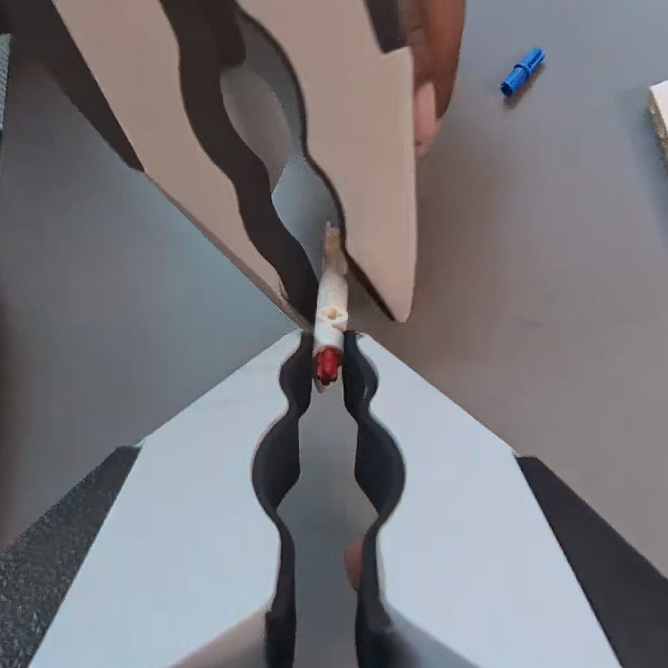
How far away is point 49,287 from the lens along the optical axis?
0.24 m

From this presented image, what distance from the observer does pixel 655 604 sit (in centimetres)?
6.9

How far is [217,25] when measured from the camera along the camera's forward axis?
0.17 meters

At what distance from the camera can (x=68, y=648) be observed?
0.06m

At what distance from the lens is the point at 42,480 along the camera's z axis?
21.2 centimetres

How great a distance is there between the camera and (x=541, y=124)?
0.607ft

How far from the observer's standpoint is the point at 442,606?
68mm

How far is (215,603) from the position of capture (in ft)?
0.22
